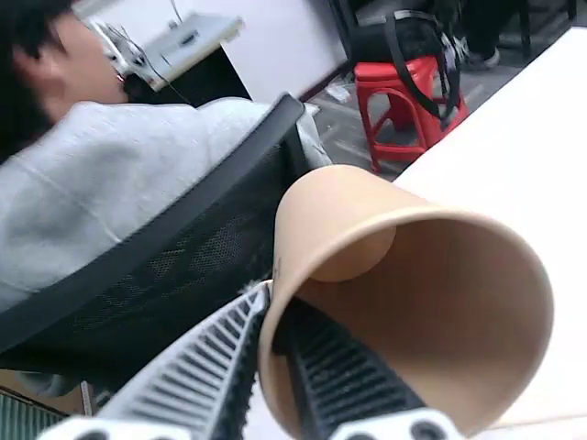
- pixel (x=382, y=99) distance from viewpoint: 162 centimeters
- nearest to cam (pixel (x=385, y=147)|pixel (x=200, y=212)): pixel (x=200, y=212)
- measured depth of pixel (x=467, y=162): 52 centimeters
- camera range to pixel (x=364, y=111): 137 centimeters
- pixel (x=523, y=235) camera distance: 42 centimeters
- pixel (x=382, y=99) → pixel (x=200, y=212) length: 138 centimeters
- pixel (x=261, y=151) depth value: 42 centimeters
